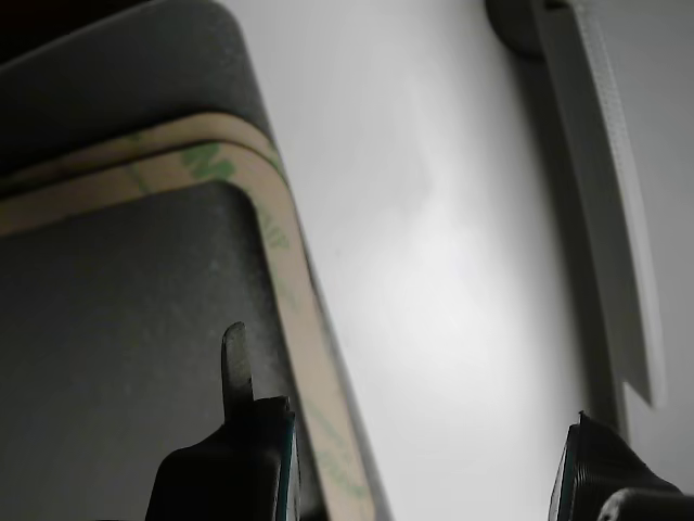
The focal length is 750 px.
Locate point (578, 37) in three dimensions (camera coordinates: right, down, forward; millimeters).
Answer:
(53, -58, 166)

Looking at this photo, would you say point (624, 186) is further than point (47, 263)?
No

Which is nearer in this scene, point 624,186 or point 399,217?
point 624,186

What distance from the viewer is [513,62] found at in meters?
0.235

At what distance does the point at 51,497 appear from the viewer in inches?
10.10

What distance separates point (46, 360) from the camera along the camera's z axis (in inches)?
9.50

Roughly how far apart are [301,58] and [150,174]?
61 mm

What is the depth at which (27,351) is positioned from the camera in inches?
9.43

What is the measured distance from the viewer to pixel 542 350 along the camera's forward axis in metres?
0.263

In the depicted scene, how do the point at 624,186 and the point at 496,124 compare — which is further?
the point at 496,124

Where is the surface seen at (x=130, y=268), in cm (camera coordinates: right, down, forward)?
(-7.5, -0.3, 23.6)

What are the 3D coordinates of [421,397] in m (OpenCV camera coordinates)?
(0.022, 0.043, 0.263)

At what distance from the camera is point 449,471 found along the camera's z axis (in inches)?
10.73

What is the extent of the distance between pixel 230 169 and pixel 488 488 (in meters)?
0.157

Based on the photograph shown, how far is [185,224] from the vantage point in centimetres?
23.3

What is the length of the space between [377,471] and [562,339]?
83mm

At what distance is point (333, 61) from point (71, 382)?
0.467 ft

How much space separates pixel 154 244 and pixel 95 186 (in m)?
0.032

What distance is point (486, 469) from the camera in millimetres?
274

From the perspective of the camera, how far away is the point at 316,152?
9.31 inches

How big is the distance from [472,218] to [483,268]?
0.70 inches
